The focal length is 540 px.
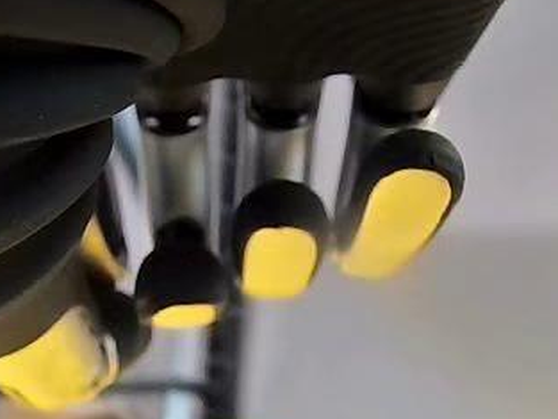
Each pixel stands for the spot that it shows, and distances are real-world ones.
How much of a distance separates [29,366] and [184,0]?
58 millimetres

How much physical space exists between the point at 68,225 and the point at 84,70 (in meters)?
0.019

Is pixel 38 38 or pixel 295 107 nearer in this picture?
pixel 38 38

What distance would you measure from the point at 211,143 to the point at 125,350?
0.051m

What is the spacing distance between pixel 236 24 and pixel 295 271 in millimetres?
55

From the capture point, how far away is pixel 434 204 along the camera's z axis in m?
0.108

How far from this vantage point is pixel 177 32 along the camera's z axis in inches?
2.67

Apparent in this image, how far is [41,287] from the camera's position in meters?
0.066

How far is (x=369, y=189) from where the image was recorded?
10.8 centimetres

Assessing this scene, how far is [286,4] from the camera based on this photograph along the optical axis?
0.265 feet

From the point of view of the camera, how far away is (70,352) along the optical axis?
0.083 metres

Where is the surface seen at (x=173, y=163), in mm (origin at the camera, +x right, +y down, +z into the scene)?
(-24, -11, 124)

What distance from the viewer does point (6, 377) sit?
7.8 centimetres

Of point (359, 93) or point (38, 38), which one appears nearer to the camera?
point (38, 38)

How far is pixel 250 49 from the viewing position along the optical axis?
0.092 metres

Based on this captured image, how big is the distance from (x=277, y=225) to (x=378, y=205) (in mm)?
21

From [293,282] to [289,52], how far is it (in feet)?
0.164

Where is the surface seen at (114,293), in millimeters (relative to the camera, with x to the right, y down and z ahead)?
(-31, 16, 99)

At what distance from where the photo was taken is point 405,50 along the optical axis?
0.085 m

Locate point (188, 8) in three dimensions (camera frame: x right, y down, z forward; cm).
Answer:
(-1.1, -2.3, 6.5)
